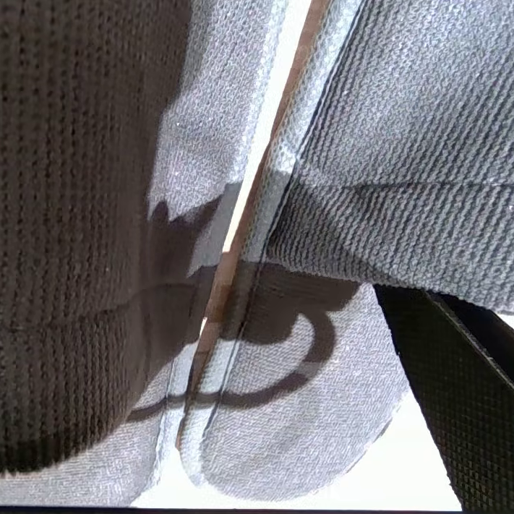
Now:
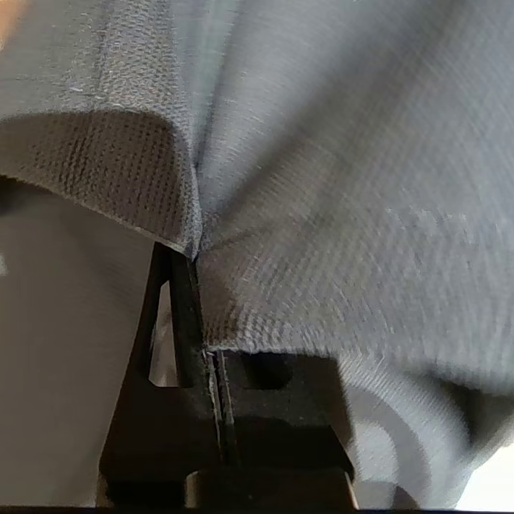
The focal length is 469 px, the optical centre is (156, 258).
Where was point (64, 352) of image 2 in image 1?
out of view
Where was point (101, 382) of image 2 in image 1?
out of view
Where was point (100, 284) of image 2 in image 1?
out of view
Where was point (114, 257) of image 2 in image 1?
out of view
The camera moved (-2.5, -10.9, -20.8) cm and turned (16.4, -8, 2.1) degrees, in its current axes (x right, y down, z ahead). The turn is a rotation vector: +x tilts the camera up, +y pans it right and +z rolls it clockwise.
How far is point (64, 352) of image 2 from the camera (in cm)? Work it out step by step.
Same point in image 1: out of view, so can't triangulate
Estimated depth ≈ 26.1 cm
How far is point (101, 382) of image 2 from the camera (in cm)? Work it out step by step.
Same point in image 1: out of view, so can't triangulate
Estimated depth ≈ 26.4 cm
